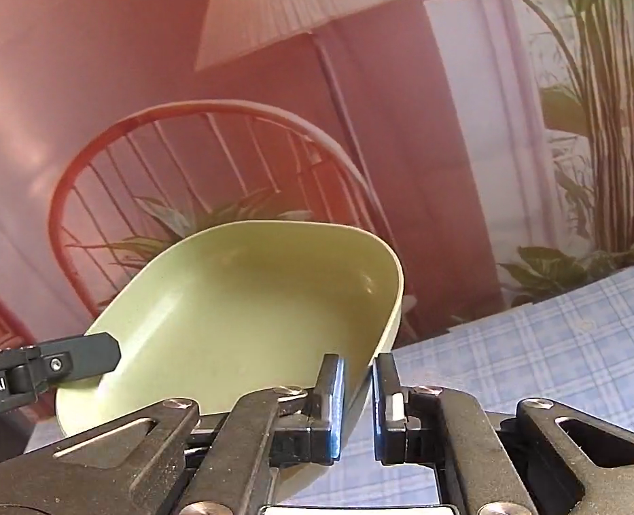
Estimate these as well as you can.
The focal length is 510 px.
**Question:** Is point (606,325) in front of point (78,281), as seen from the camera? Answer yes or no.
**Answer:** yes

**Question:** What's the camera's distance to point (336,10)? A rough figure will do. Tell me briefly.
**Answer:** It's about 17 inches away.

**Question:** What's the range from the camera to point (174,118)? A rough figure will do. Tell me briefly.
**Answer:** I'd say 20 inches.

